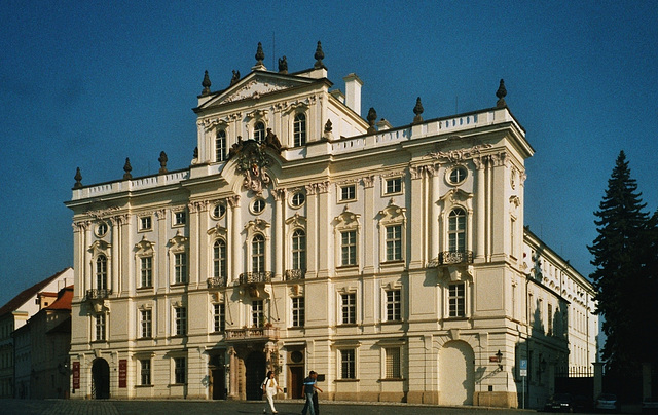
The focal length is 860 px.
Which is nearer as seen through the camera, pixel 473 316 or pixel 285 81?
pixel 473 316

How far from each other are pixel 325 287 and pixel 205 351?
35.7ft

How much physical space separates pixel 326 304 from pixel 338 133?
12.4 metres

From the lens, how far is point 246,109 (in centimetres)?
6200

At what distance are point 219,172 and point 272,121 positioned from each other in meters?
5.57

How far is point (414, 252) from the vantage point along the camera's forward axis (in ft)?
174

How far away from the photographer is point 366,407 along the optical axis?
46469 mm

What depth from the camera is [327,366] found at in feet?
181

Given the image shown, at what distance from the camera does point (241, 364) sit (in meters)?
58.2

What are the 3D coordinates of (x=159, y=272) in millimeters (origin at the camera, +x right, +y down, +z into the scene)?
(-12685, 4897, 64625)

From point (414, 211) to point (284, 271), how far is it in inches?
416

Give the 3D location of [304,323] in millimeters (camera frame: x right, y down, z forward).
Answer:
(-1595, 7635, 56875)

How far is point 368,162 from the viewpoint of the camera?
56.0 metres

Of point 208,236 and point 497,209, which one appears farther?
point 208,236

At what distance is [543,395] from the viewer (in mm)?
57031

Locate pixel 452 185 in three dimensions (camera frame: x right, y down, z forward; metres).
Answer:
(7.54, -1.34, 52.41)

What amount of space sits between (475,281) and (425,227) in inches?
185

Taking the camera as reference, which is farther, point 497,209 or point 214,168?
point 214,168

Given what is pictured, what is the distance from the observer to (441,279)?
170ft

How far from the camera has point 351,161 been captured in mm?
56594

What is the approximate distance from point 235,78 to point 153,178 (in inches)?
400
